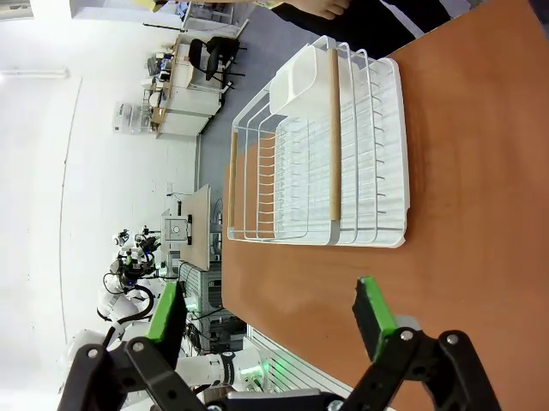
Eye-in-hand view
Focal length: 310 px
**Question:** Is the table seen at x=480, y=171 or is the rack seen at x=317, y=145 the farther one from the camera?
Options: the rack | the table
**Answer:** the rack

**Question:** Give the depth of the point at x=301, y=36 relative to the camera.
Options: 22.0 feet | 3.7 feet | 6.7 feet | 12.1 feet
**Answer:** 6.7 feet

**Question:** Range to the point at x=29, y=76?
Options: 4.6 feet | 16.2 feet | 8.6 feet
**Answer:** 8.6 feet

